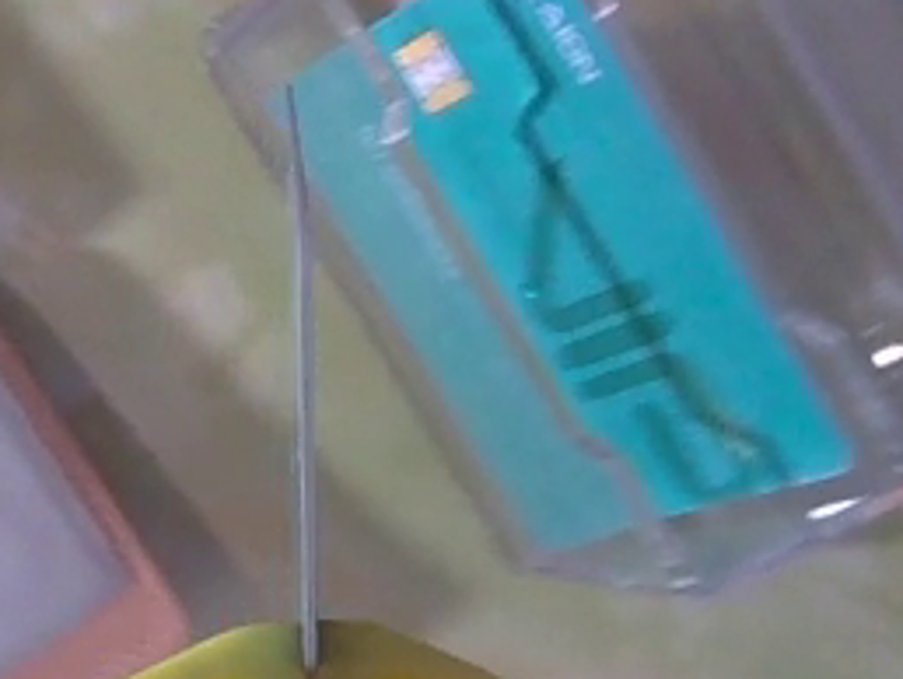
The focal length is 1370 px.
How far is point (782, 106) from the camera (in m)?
0.228
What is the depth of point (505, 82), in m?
0.191
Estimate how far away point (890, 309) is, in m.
0.229
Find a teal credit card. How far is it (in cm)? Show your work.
Pixel: (631, 316)
Opposite edges: (400, 9), (700, 510)
Size in pixels = √((700 − 400)² + (510 − 9)²) = 584 px
Physical size ≈ 8.6 cm
Distance = focal length × physical size / size in pixels = 1370 × 8.6 / 584 = 20.2 cm
